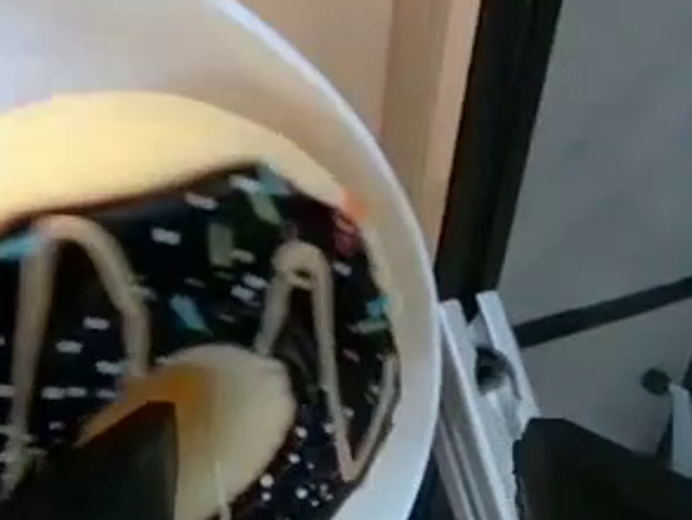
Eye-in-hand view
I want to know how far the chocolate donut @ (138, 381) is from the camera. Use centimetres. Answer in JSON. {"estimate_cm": 9.4}
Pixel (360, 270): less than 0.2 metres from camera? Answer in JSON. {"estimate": true}
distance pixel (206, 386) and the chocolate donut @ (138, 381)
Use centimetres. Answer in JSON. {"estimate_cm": 1.2}
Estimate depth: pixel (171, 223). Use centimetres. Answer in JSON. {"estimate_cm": 8.8}
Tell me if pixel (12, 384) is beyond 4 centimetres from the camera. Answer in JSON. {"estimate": true}
